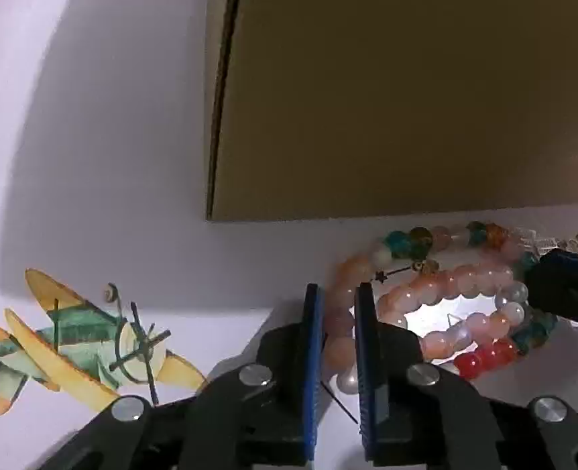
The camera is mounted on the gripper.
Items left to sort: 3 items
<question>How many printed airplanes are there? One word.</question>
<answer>One</answer>
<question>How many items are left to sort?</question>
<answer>There are 3 items left to sort.</answer>
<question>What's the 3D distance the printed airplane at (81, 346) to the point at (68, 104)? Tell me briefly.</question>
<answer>Around 92 mm, point to point.</answer>
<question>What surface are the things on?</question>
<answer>They are on a white surface with a printed airplane picture.</answer>
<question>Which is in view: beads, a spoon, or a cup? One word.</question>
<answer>Beads</answer>
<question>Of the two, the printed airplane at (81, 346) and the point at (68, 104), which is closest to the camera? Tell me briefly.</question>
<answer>Going with the printed airplane.</answer>
